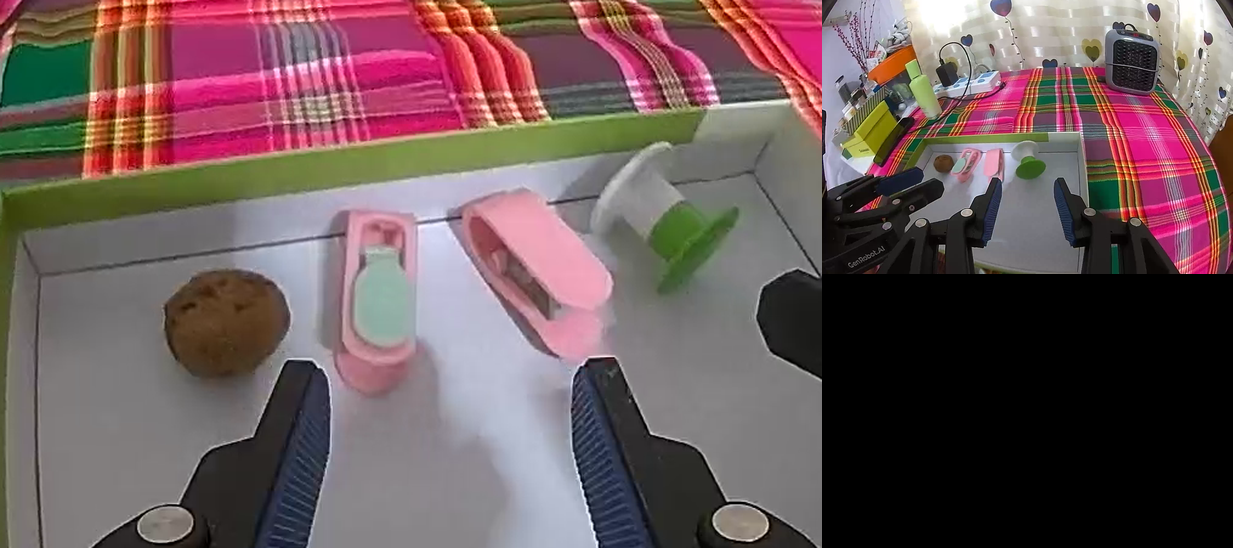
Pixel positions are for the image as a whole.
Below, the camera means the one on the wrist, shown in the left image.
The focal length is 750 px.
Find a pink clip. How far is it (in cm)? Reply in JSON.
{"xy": [533, 287], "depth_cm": 19.5}
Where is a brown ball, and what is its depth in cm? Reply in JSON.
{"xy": [224, 321], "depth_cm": 16.5}
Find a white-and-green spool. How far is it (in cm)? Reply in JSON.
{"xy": [660, 221], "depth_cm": 20.1}
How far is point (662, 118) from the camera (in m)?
0.218
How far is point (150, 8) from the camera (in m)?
0.278
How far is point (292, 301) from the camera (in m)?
0.195
